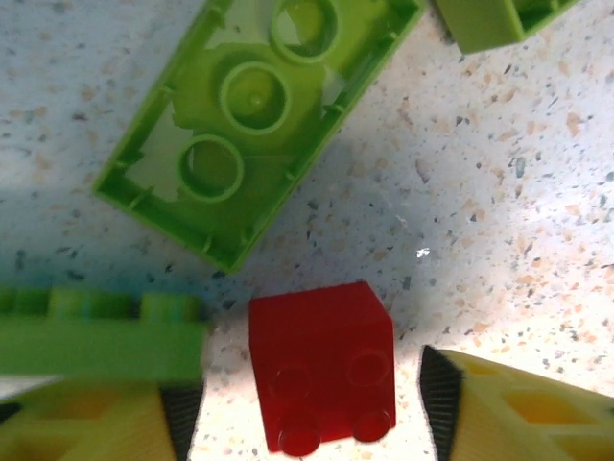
Is the breadth of the small red studded plastic brick smaller than 50 mm? (Y/N) Y
